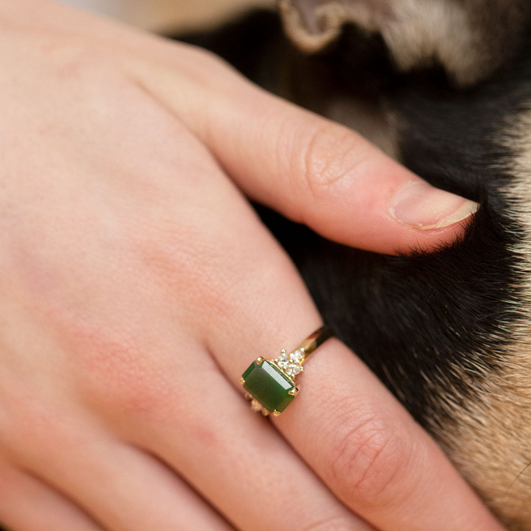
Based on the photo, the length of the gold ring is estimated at 19 millimetres.
